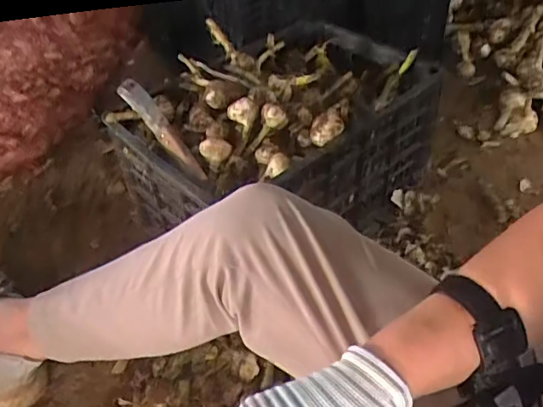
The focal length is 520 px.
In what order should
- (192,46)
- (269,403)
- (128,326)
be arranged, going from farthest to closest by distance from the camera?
1. (192,46)
2. (128,326)
3. (269,403)

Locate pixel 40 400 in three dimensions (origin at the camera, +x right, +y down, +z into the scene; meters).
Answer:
(-0.310, 0.264, 0.693)

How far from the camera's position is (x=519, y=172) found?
1030mm

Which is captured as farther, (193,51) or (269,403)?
(193,51)

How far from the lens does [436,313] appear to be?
0.340m

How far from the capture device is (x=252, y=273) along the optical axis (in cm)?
47.8

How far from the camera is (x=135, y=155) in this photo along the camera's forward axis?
28.69 inches

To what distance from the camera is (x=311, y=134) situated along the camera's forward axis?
2.333ft

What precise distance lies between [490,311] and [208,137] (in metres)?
0.462

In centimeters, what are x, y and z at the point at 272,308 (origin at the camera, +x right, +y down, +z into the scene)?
(0.1, 9.5, 46.8)

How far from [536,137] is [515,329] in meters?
0.839

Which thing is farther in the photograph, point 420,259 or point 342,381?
point 420,259

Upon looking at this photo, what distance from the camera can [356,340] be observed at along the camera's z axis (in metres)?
0.430

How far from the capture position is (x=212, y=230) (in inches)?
19.59

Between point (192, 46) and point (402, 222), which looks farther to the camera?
point (192, 46)

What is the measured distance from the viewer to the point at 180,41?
122.5cm

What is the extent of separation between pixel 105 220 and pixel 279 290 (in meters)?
0.557

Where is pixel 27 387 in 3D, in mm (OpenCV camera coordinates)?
(-313, 237, 665)

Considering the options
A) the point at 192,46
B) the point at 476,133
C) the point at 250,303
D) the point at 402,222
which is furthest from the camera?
the point at 192,46

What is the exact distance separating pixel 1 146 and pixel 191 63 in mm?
472

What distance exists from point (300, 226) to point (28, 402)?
0.463 m

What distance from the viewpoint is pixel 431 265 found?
79.5cm

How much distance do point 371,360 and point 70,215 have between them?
758 mm
